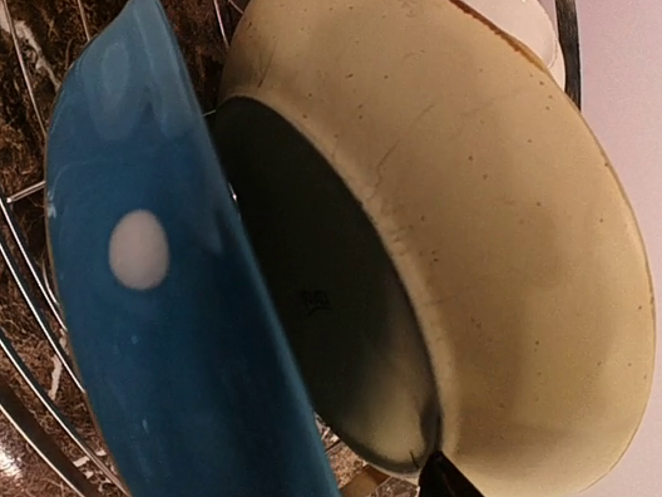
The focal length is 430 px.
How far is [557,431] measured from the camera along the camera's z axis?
2.86 inches

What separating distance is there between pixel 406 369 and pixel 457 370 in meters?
0.014

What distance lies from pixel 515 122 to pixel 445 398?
55 mm

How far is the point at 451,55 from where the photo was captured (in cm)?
6.8

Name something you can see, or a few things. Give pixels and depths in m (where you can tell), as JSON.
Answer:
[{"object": "rack wires", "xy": [5, 236]}, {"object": "blue plate", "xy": [151, 324], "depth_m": 0.040}, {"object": "cream plate", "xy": [502, 236], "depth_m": 0.067}]

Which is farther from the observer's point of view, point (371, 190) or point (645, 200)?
point (645, 200)

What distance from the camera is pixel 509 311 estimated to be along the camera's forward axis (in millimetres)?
70

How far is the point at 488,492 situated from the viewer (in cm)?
9.3

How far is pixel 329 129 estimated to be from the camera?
0.274 ft

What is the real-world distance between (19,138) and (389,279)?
176 mm

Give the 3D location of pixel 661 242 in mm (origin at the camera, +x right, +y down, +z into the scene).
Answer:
(278, -5, 288)

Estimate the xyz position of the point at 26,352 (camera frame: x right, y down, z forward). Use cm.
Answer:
(-15.8, 5.4, 18.1)

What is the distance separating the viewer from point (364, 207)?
3.16 inches

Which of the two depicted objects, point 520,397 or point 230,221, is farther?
point 520,397

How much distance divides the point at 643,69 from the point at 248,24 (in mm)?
292

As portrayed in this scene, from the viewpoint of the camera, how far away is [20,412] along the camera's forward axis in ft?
0.604

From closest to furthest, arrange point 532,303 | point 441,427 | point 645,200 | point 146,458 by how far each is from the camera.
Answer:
point 146,458, point 532,303, point 441,427, point 645,200

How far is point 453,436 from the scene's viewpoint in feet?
0.286
